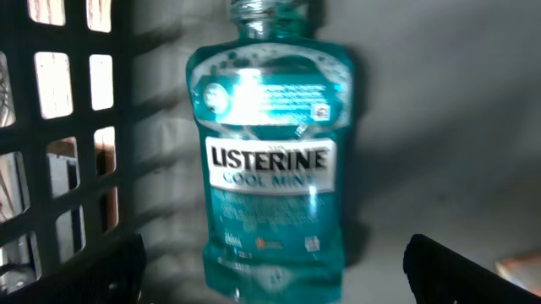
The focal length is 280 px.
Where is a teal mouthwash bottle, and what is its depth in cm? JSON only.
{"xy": [271, 79], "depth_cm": 10.5}
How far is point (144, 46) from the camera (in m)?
0.138
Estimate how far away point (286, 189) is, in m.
0.121
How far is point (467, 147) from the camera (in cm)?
14.1
